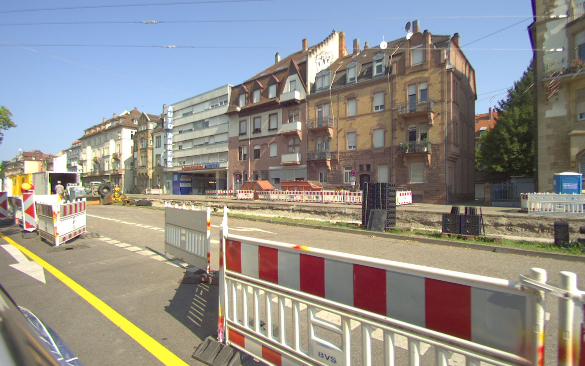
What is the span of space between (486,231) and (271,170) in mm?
32484

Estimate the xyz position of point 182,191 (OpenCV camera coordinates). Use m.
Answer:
(-18.84, 1.64, 54.37)

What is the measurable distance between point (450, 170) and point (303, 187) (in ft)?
43.1

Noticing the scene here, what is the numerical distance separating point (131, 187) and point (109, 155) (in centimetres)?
970

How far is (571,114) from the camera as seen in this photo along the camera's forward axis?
787 inches

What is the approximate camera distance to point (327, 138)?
3324cm

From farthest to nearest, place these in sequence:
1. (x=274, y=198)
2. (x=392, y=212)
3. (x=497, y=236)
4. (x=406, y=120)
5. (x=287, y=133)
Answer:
(x=287, y=133), (x=274, y=198), (x=406, y=120), (x=392, y=212), (x=497, y=236)

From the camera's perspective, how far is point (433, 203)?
1009 inches

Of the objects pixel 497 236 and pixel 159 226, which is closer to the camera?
pixel 497 236

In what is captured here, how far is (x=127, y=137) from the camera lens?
72039 millimetres

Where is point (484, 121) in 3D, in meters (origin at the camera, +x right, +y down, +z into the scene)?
(46.85, -13.95, 72.37)

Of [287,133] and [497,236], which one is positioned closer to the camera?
[497,236]

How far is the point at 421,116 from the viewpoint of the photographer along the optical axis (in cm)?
2643

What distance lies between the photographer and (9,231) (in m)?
10.3

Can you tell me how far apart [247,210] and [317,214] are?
6.70 metres

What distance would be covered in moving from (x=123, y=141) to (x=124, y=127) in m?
3.00

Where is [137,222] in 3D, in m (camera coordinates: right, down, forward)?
(-5.95, 1.57, 12.04)

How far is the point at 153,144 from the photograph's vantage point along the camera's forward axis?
60.3 meters

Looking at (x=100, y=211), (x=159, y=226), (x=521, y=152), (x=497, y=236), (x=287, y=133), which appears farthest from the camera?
(x=521, y=152)

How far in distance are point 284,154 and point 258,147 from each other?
489 cm

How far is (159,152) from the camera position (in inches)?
2302

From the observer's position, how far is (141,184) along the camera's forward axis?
63.3 metres

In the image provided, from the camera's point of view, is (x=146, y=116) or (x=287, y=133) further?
(x=146, y=116)
